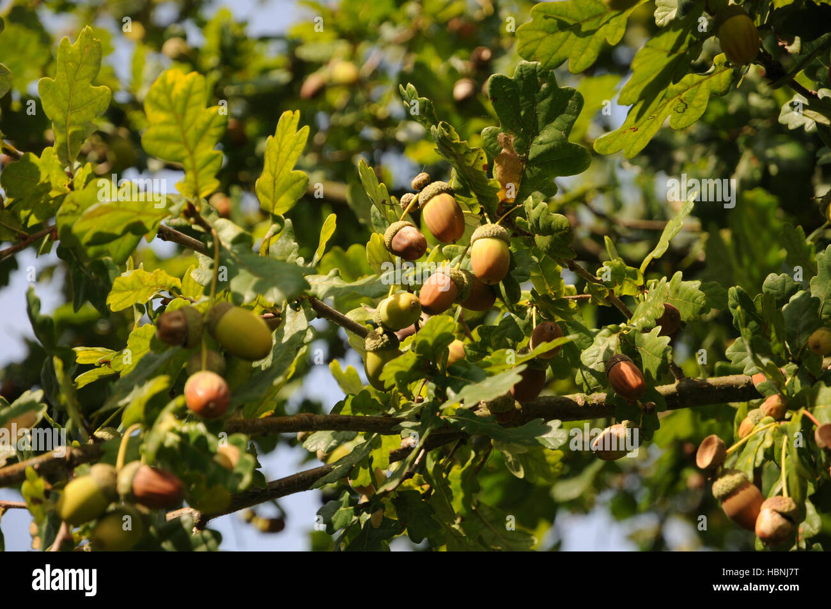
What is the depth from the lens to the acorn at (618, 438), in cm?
126.7
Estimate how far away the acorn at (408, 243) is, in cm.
124.8
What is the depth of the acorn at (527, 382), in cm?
125.2
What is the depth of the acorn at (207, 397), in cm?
115.3
